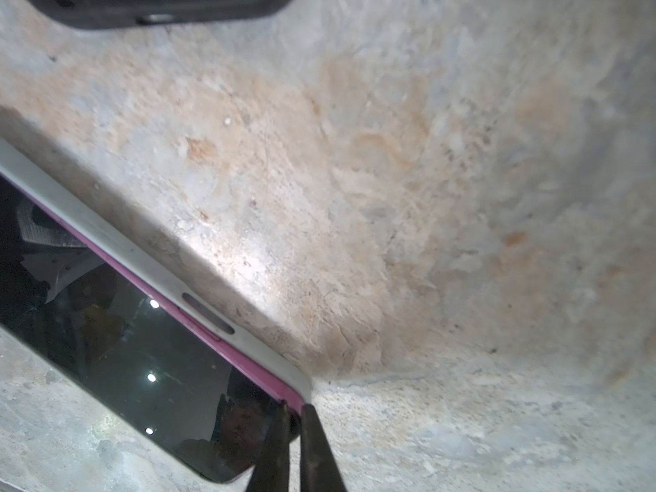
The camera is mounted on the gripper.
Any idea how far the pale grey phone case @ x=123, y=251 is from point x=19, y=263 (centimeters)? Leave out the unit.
4.6
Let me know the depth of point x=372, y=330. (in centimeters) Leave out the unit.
9.6
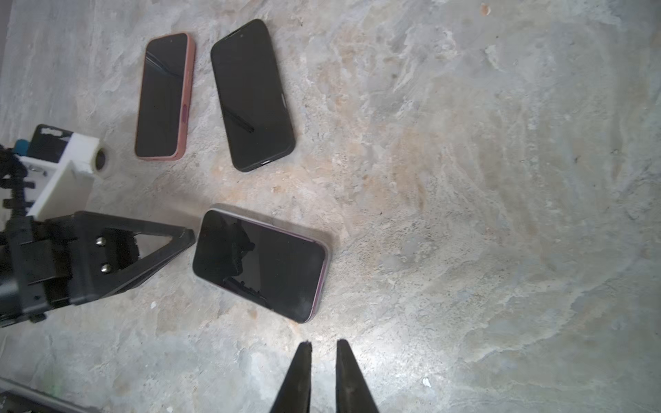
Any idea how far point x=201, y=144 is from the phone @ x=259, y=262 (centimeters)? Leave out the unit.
15.7
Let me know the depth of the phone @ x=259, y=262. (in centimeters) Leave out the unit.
23.4
